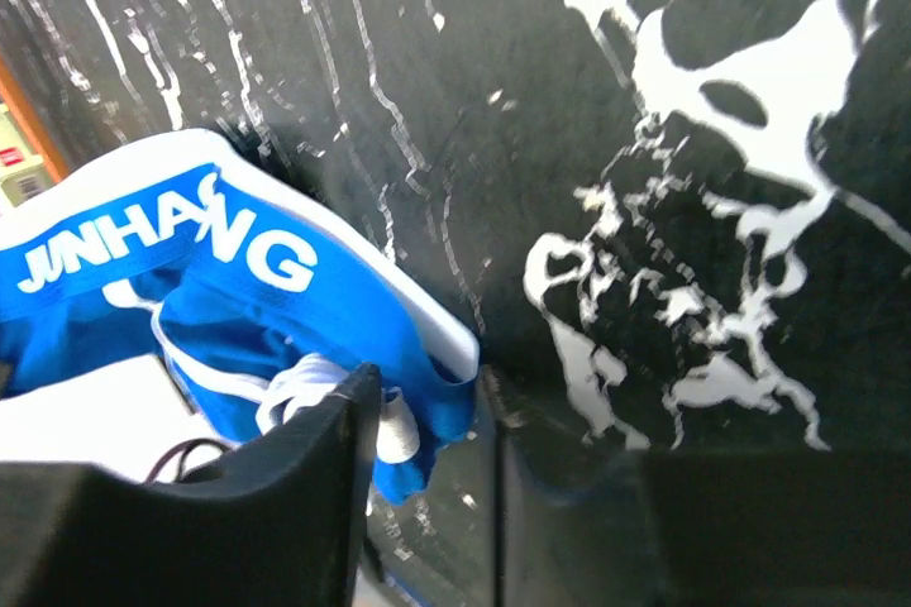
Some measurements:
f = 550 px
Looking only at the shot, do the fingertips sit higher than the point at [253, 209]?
No.

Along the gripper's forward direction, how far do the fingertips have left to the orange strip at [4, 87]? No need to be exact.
25 cm from the fingertips.

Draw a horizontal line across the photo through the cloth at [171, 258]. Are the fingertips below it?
Yes.

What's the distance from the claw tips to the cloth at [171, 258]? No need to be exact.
My estimate: 12 cm.

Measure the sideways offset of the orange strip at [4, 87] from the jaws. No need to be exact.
Roughly 28 cm left.

